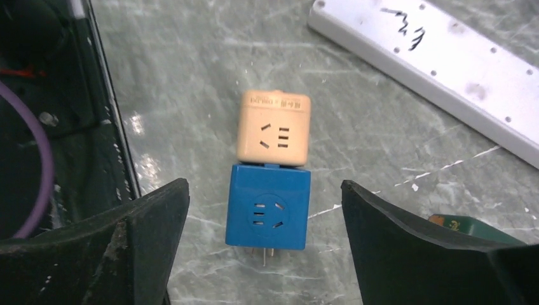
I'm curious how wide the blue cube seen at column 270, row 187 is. 5.9 centimetres
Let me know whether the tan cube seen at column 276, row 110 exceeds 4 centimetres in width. yes
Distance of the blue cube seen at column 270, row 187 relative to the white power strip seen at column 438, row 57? 21.3 centimetres
